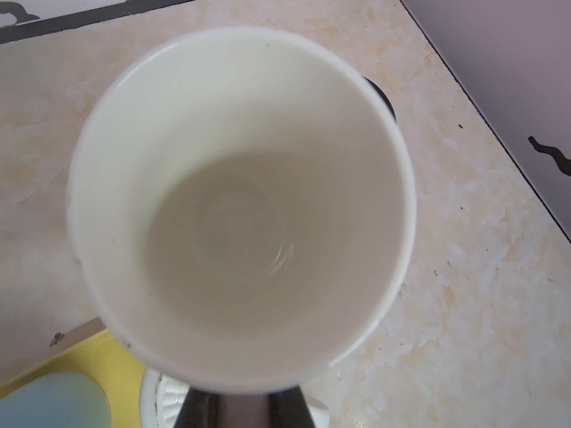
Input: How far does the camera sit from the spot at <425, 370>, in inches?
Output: Roughly 13.1 in.
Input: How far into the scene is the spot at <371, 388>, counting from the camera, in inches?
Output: Roughly 12.1 in.
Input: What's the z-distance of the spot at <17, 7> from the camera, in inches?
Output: Roughly 11.0 in.
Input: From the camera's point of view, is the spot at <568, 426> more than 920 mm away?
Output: No.
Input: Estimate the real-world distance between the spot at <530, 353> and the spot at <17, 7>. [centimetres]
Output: Roughly 68.0 cm.
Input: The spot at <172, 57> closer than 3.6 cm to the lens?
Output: No.
